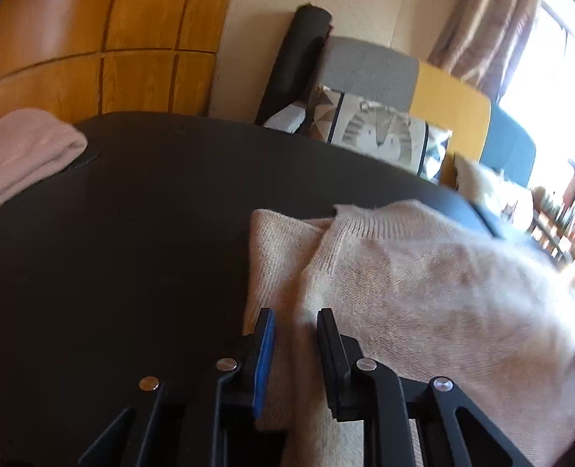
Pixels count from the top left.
> depth check: the black table seen at (134,227) vs the beige knit sweater seen at (425,290), which is farther
Options: the black table | the beige knit sweater
the black table
> Can you tell me whether the surface at (478,133) or the surface at (329,295) is closer to the camera?
Options: the surface at (329,295) | the surface at (478,133)
the surface at (329,295)
> which one closer to camera, the surface at (257,293) or the surface at (387,136)?
Options: the surface at (257,293) | the surface at (387,136)
the surface at (257,293)
> Does the surface at (350,114) lie beyond 100 cm of the camera?
Options: No | Yes
No
